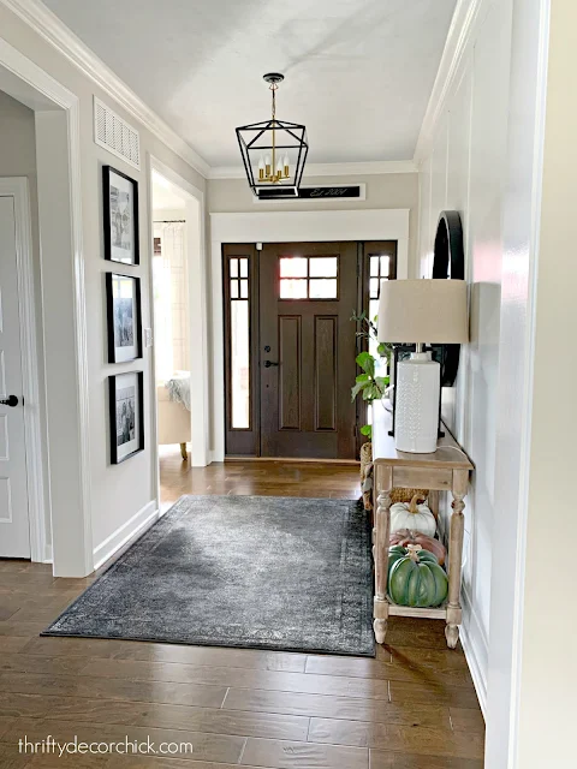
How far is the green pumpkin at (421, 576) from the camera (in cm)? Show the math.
Endpoints: (417, 545), (417, 608)
True size ≈ 26.8 cm
Size in the image = 608 - 545 = 63 px
Focal length ≈ 580 px
Distance = focal length · true size / size in the image = 580 · 26.8 / 63 = 246.7 cm
